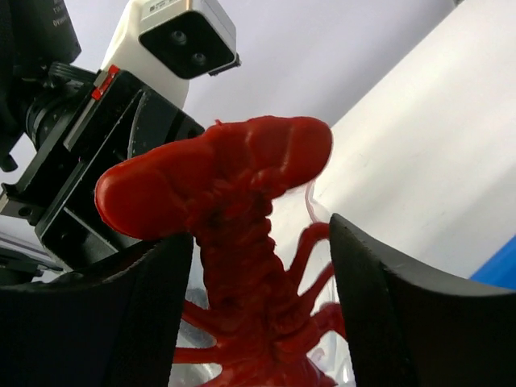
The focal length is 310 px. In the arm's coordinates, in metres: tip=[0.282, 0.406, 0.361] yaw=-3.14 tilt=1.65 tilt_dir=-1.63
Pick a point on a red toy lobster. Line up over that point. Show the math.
Red toy lobster: at (235, 202)
Going straight down, the gripper lands at: (450, 372)
Offset right in the image ≈ 0.010 m (as if seen from straight overhead; perspective puts the point's pixel left of the landing spot)
Offset up in the image ≈ -0.008 m (as if seen from straight overhead; perspective puts the point's pixel above the landing spot)
Image right, in the arm's axes = (cos(yaw), sin(yaw)) = (cos(-3.14), sin(-3.14)) = (-1.000, -0.002)
Image up, in the arm's axes = (-sin(yaw), cos(yaw)) = (0.002, -1.000)
Move = offset right * image right + offset up * image up = 0.010 * (-1.000, -0.002) + (-0.008) * (0.002, -1.000) = (-0.010, 0.008) m
Goal = tip + move = (0.282, 0.406) + (-0.010, 0.008) = (0.272, 0.414) m
Distance to move = sqrt((-0.010)^2 + 0.008^2) = 0.013 m
Lined up before the move (within 0.02 m)? 0.013 < 0.02, so yes
